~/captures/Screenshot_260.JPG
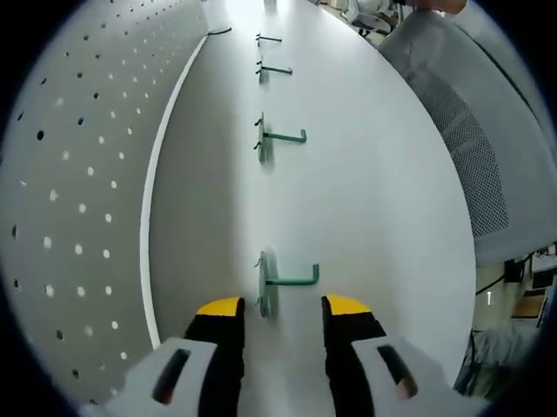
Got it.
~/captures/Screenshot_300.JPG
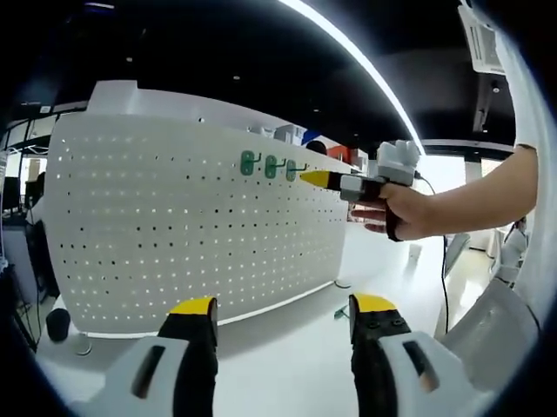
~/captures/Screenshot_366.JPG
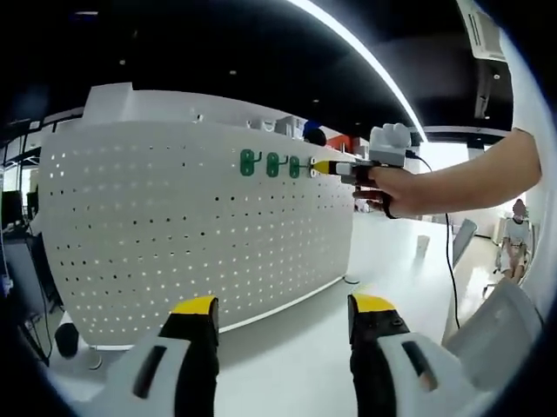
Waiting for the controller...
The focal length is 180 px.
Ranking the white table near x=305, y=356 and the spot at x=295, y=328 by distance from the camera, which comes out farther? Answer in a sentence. Given the white table near x=305, y=356 and the spot at x=295, y=328, the farther one from the lens is the spot at x=295, y=328.
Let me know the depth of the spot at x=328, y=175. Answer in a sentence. The spot at x=328, y=175 sits 16.7 inches from the camera.
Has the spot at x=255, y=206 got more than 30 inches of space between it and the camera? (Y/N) N
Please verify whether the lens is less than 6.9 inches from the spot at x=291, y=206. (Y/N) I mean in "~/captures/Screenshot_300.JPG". N
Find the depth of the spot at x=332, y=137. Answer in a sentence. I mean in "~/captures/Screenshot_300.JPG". The range from the camera to the spot at x=332, y=137 is 161.2 inches.
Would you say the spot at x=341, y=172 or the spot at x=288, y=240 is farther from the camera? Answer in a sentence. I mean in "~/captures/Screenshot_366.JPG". Between the spot at x=341, y=172 and the spot at x=288, y=240, the greater distance from the camera belongs to the spot at x=288, y=240.
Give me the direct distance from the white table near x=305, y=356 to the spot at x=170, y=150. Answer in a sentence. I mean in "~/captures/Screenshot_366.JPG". Measured point to point, the white table near x=305, y=356 and the spot at x=170, y=150 are 15.2 inches apart.
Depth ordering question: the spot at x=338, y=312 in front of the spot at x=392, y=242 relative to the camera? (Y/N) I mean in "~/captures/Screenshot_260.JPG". Y
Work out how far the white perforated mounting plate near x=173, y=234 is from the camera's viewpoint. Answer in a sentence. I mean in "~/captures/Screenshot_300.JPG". The distance from the camera to the white perforated mounting plate near x=173, y=234 is 9.7 inches.
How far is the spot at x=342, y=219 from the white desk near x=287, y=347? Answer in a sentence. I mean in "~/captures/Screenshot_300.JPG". A string stretched from the spot at x=342, y=219 to the white desk near x=287, y=347 would measure 15.2 inches.
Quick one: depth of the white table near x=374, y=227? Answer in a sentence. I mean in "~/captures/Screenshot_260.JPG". The camera is separated from the white table near x=374, y=227 by 5.4 inches.
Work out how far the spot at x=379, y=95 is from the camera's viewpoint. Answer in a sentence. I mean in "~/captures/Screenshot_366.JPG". The spot at x=379, y=95 is at a depth of 102.8 inches.
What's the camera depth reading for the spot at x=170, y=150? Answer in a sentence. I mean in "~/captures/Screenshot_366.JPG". In camera coordinates, the spot at x=170, y=150 has a depth of 8.4 inches.
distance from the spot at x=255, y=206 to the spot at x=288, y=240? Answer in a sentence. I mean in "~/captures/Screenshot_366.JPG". The distance from the spot at x=255, y=206 to the spot at x=288, y=240 is 4.1 inches.
